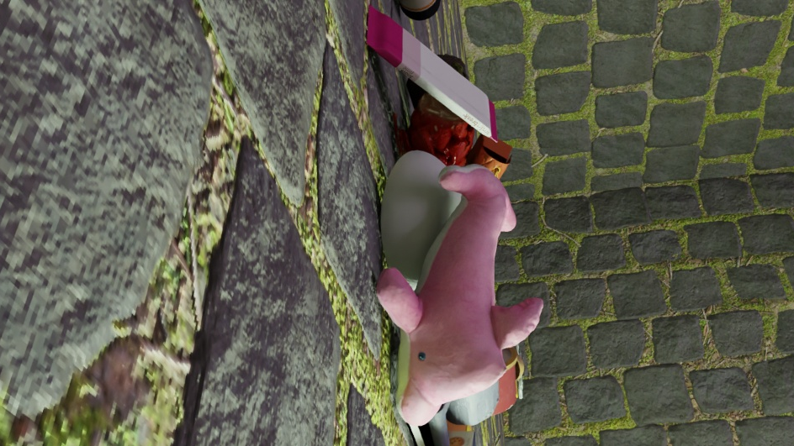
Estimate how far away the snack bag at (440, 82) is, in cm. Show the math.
Edge pixels: (367, 23), (496, 124)
Actual span ≈ 18.3 cm
Span in the image = √((496 - 367)² + (124 - 23)²) = 164 px
Focal length ≈ 770 px
Depth = focal length × actual span / span in the image = 770 × 18.3 / 164 = 85.9 cm
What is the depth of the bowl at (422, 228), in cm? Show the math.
Edge pixels: (441, 161), (386, 265)
Actual span ≈ 12.4 cm
Span in the image = √((441 - 386)² + (265 - 161)²) = 118 px
Depth = focal length × actual span / span in the image = 770 × 12.4 / 118 = 80.9 cm
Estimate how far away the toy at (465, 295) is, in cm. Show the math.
Edge pixels: (441, 171), (484, 389)
Actual span ≈ 21.7 cm
Span in the image = √((484 - 441)² + (389 - 171)²) = 222 px
Depth = focal length × actual span / span in the image = 770 × 21.7 / 222 = 75.3 cm
